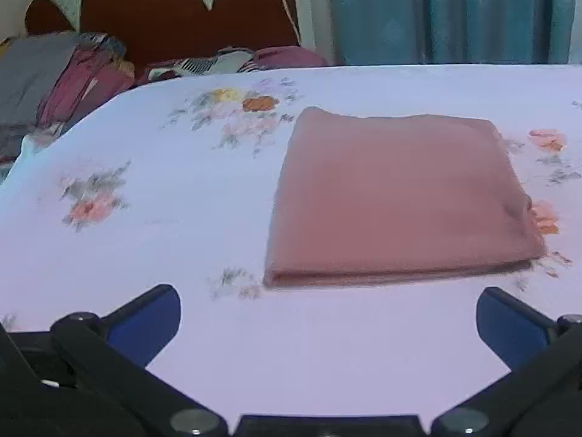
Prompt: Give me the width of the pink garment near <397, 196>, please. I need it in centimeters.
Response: 24.7 centimeters

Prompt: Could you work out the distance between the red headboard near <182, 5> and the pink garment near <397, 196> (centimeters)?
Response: 147.6 centimeters

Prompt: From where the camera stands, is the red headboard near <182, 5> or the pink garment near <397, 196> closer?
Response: the pink garment

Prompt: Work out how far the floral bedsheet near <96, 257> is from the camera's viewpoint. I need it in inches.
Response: 17.2 inches

